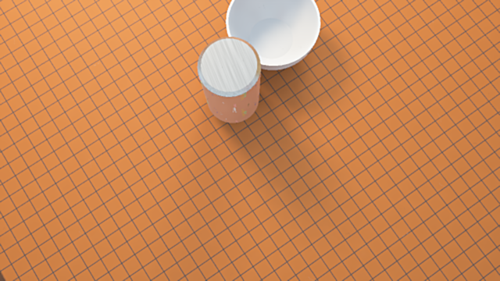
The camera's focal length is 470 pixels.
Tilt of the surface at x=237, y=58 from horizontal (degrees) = 0
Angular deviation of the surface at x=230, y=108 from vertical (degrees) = 0
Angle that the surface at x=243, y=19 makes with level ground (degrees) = 49
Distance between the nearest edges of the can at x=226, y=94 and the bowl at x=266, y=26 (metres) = 0.005
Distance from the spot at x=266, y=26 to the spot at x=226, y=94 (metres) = 0.178
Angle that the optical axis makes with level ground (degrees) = 78
